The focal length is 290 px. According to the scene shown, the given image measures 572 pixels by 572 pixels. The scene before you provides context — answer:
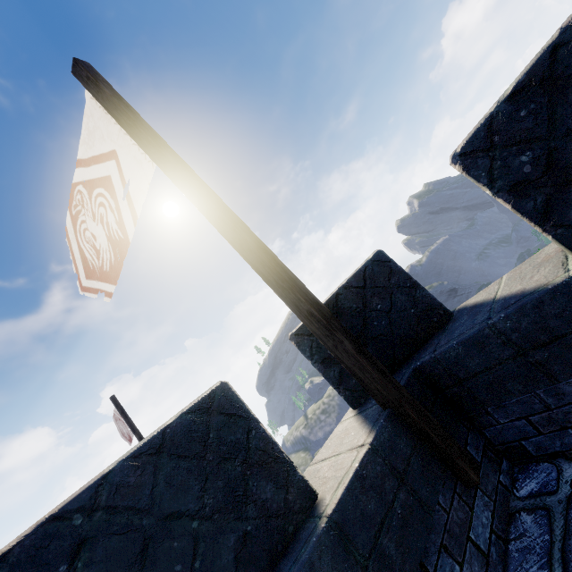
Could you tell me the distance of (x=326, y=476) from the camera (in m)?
2.01

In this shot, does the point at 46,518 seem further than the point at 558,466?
No

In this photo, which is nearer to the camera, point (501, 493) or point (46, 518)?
point (46, 518)

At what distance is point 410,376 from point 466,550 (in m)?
1.07

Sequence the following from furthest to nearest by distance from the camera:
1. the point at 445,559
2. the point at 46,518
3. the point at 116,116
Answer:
the point at 116,116 > the point at 445,559 > the point at 46,518

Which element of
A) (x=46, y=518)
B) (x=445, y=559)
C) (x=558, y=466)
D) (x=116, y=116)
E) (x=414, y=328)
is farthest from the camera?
(x=116, y=116)

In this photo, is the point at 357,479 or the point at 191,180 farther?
the point at 191,180

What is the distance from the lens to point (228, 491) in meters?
1.66

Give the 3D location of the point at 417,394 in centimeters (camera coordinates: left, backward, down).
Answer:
(-107, -231, 88)

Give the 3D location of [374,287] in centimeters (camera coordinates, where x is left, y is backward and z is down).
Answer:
(-92, -295, 1)

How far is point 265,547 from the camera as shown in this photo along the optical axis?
5.17ft

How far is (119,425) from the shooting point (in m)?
12.2

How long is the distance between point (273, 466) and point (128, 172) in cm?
332

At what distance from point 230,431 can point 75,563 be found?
87 cm

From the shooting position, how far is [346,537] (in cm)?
151

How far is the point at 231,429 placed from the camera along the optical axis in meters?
1.87

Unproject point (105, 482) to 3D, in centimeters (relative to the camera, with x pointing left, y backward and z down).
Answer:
(93, -148, 102)

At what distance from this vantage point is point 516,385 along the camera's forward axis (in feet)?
6.58

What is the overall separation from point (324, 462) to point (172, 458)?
3.99 ft

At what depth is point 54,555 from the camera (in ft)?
4.18

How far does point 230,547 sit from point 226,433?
555 mm

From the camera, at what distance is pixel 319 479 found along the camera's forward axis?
207 cm

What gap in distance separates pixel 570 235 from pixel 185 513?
2743mm
